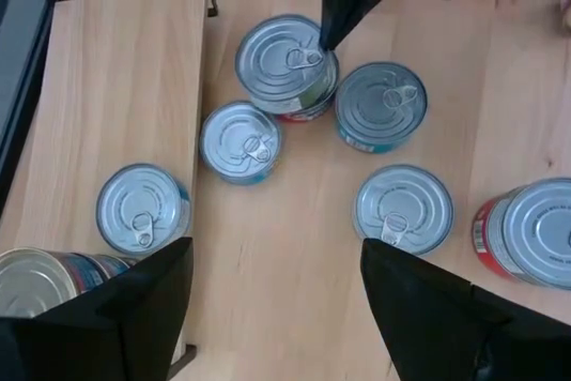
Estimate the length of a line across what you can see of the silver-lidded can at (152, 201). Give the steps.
Physical span ≈ 8.8 cm
Endpoints: (99, 231), (181, 185)
Apparent span = √((181 - 99)² + (231 - 185)²) = 94 px
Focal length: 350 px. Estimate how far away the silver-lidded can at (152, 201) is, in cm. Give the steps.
Distance from the camera = focal length · physical span / apparent span = 350 · 8.8 / 94 = 32.8 cm
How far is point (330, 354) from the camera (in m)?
0.334
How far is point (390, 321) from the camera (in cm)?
8.7
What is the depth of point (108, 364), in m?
0.060
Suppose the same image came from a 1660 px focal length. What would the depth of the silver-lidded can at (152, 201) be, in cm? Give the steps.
Distance from the camera = focal length · physical span / apparent span = 1660 · 8.8 / 94 = 155.4 cm
